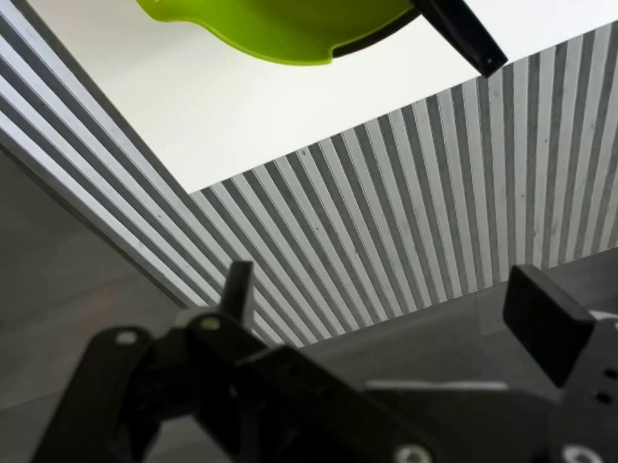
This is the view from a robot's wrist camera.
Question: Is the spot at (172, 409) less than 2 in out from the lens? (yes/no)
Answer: No.

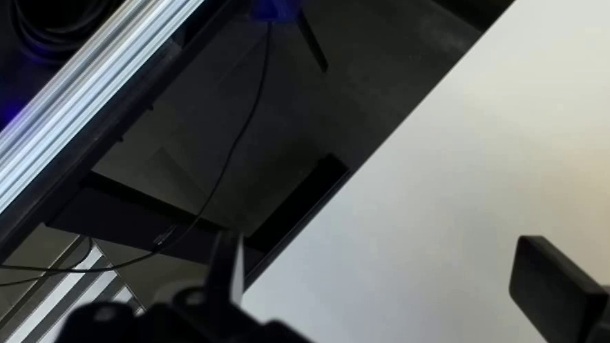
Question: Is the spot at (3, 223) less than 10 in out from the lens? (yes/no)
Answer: No.

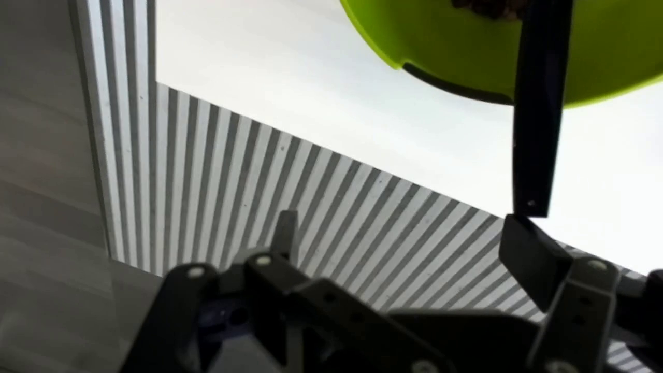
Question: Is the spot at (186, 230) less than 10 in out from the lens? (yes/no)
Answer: No.

